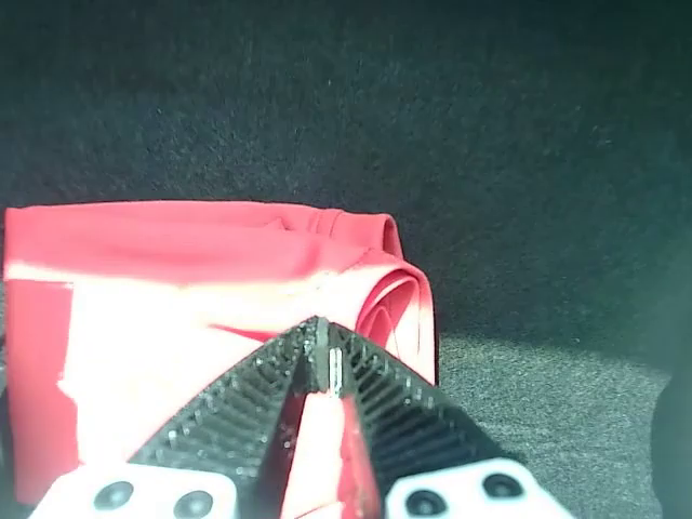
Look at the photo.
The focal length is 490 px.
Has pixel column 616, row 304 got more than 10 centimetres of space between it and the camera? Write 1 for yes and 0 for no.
1
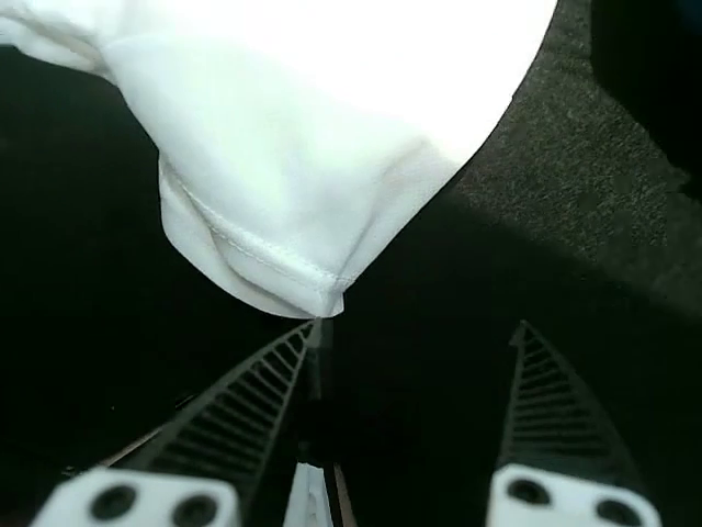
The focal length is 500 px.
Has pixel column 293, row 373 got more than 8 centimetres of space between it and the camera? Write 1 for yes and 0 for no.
1
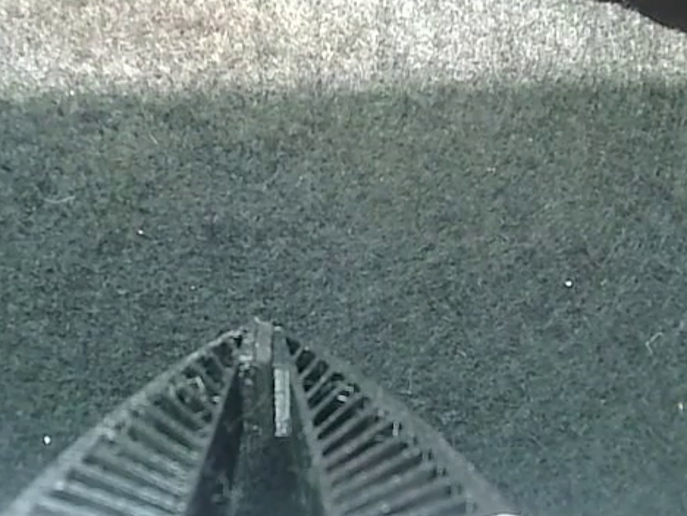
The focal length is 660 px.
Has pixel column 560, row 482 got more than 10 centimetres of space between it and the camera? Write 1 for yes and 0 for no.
1
